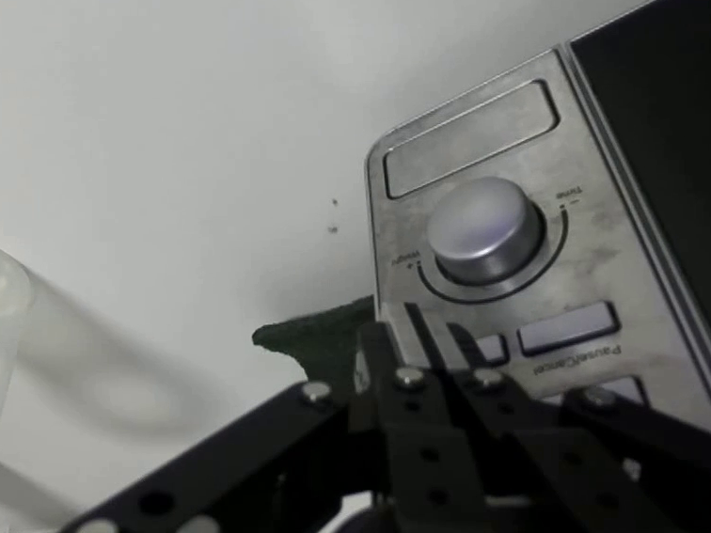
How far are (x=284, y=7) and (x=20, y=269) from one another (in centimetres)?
20.8

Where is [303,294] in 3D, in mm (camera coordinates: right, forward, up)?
(-30, 361, -16)

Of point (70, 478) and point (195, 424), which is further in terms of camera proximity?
point (70, 478)

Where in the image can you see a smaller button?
[492, 350]

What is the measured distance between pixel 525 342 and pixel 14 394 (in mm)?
391

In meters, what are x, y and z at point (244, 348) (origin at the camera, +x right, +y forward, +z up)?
(-0.070, 0.397, -0.051)

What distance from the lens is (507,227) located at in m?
0.188

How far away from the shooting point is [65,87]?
0.829ft

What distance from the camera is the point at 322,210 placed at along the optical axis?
1.025 ft

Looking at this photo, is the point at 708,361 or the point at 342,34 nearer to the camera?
the point at 708,361

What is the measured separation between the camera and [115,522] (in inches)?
3.33

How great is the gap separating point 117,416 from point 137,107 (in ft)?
0.922

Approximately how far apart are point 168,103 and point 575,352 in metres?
0.184

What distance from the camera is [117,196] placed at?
29.8 centimetres

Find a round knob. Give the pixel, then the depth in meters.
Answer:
[484, 228], 0.191 meters

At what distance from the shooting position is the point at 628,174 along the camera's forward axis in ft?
0.637

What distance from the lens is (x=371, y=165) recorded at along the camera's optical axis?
0.835 feet

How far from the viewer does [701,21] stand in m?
0.214

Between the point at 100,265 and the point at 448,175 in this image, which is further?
the point at 100,265
